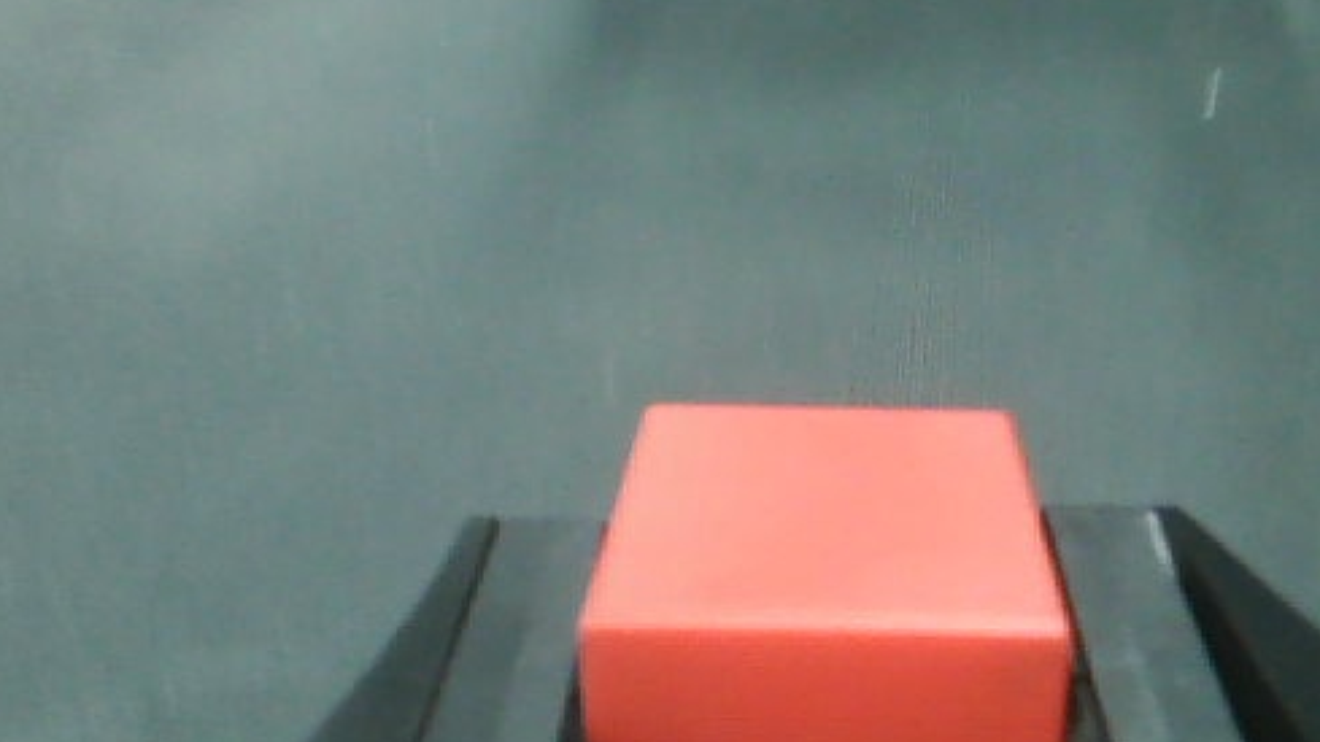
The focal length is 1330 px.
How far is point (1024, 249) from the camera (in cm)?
52.9
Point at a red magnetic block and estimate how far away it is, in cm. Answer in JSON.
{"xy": [827, 632], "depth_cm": 9.0}
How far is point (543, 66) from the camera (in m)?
0.635
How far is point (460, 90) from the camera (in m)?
0.612
